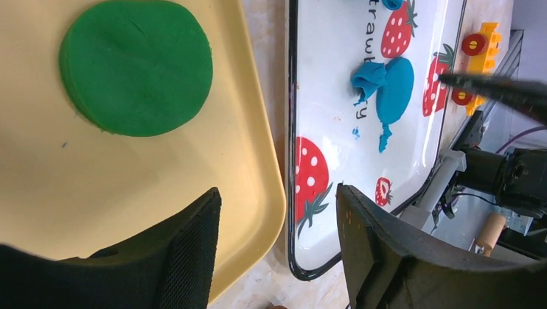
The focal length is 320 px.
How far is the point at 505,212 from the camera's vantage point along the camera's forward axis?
2.579 feet

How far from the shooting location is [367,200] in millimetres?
125

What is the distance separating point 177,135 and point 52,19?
0.068 meters

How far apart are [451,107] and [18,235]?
473 mm

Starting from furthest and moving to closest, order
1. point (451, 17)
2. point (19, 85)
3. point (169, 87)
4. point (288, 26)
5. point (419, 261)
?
1. point (451, 17)
2. point (288, 26)
3. point (169, 87)
4. point (19, 85)
5. point (419, 261)

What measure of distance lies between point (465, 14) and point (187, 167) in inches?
15.42

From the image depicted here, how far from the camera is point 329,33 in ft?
0.711

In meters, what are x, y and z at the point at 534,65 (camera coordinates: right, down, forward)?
(0.522, -0.179, 0.611)

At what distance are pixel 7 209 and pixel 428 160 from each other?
16.55 inches

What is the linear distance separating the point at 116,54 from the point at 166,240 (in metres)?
0.084

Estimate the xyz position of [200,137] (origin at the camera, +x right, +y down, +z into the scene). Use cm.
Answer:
(-3.9, -0.9, 17.1)

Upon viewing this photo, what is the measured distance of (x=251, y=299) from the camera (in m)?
0.245

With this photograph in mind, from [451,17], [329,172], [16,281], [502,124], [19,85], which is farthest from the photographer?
[502,124]

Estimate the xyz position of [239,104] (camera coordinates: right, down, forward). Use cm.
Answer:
(-1.9, -2.9, 18.3)

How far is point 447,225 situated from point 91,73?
1.979 feet

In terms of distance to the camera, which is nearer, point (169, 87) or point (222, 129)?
point (169, 87)

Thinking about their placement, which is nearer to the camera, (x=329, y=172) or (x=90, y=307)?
(x=90, y=307)

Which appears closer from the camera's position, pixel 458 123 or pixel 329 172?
pixel 329 172

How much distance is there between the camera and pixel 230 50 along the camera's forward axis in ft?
0.548

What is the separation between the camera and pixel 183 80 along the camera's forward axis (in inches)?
5.95

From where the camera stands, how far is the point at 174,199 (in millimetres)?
170

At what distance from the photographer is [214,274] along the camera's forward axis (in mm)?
204

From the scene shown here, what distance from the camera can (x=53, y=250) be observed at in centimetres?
13.7
